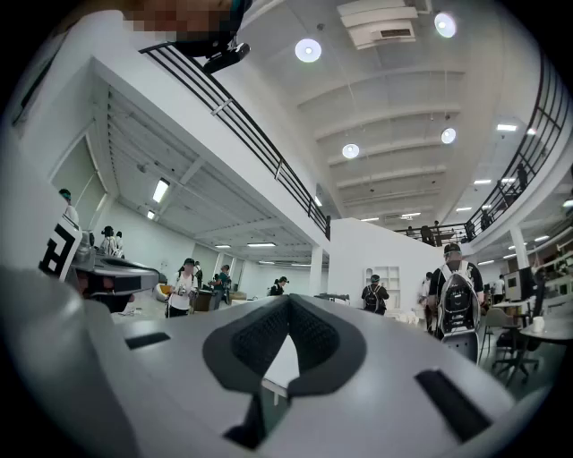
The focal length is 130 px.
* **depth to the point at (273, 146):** 2.672 m
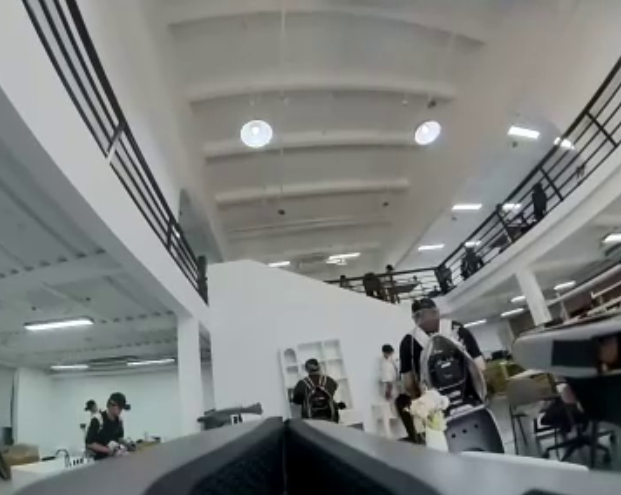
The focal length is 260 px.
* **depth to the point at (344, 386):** 3.938 m
